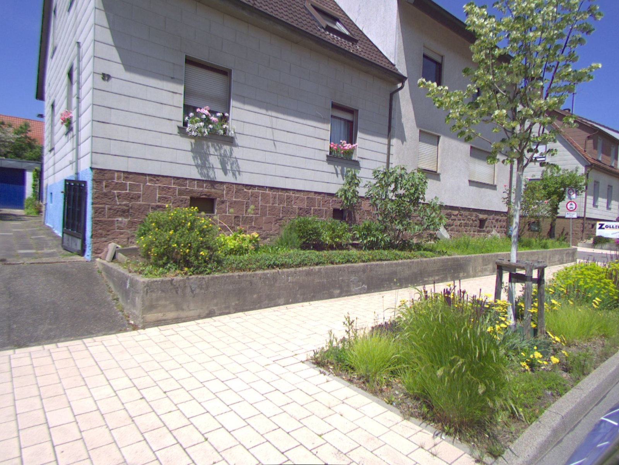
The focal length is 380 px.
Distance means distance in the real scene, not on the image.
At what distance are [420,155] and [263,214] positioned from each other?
6554 millimetres

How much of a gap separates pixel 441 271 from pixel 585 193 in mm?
20332

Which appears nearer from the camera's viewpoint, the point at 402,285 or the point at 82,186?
the point at 82,186

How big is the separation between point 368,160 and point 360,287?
502cm

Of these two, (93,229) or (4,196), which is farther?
(4,196)

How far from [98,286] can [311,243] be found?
14.5 feet

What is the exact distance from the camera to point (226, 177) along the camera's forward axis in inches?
327

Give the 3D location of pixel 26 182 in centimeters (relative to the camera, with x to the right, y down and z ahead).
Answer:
(-1533, -259, 2063)

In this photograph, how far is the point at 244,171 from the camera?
856cm

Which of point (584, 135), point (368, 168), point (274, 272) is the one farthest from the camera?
point (584, 135)

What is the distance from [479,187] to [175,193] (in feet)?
40.0

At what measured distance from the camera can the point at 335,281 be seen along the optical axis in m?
6.74

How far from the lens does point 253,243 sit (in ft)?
26.2

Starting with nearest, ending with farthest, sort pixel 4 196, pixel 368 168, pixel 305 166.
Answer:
pixel 305 166, pixel 368 168, pixel 4 196

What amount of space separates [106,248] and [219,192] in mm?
2476

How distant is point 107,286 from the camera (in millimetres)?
5818

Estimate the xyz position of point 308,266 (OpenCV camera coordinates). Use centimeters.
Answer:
(-2, 54, 639)

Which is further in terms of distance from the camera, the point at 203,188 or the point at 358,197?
the point at 358,197

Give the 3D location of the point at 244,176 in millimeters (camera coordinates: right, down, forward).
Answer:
(-1463, -1209, 8584)

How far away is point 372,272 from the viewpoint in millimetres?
7382

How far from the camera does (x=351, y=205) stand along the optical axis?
1078 centimetres

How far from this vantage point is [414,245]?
32.3 feet

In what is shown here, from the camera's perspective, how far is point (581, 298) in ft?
19.9
